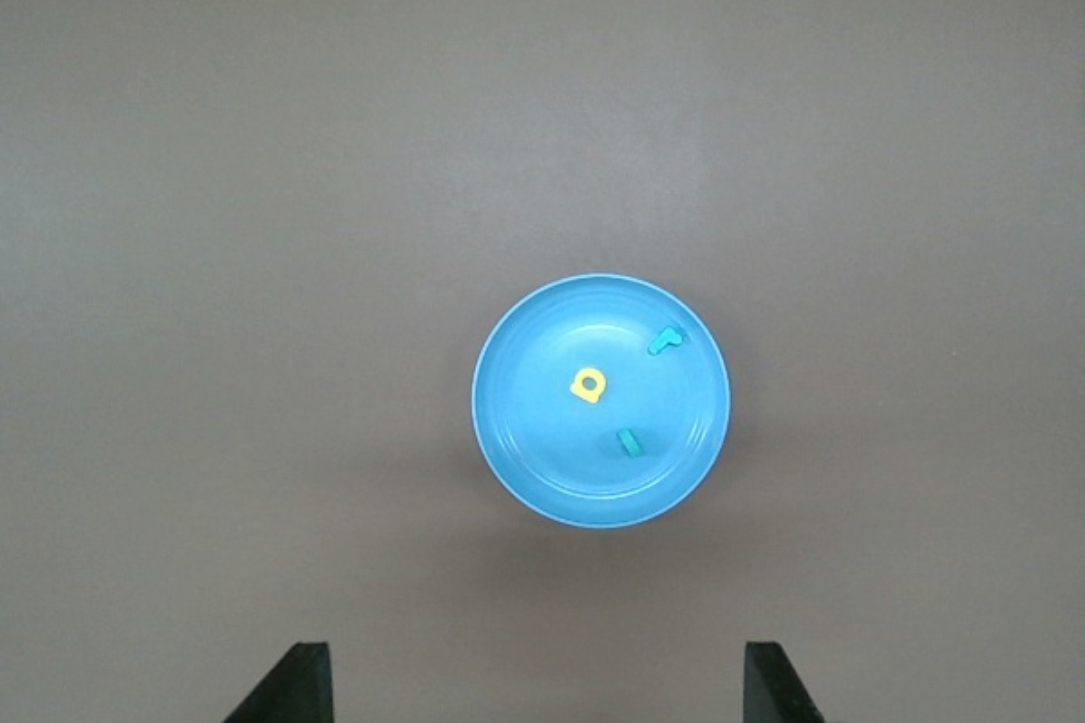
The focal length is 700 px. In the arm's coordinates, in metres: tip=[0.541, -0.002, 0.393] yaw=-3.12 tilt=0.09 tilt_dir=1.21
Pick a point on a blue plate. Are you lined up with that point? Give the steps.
Blue plate: pixel (601, 375)
Spot straight below the gripper: (588, 386)
Offset right in the image ≈ 0.010 m
Offset up in the image ≈ 0.009 m
Image right, in the arm's axes = (cos(yaw), sin(yaw)) = (cos(-3.12), sin(-3.12)) = (-1.000, -0.022)
Image up, in the arm's axes = (-sin(yaw), cos(yaw)) = (0.022, -1.000)
Move = offset right · image right + offset up · image up = 0.010 · (-1.000, -0.022) + 0.009 · (0.022, -1.000) = (-0.010, -0.009) m
Goal = tip + move = (0.541, -0.002) + (-0.010, -0.009) = (0.531, -0.011) m
Length of the move = √((-0.010)² + (-0.009)²) = 0.013 m
Lined up (within 0.02 m)? 0.013 < 0.02, so yes
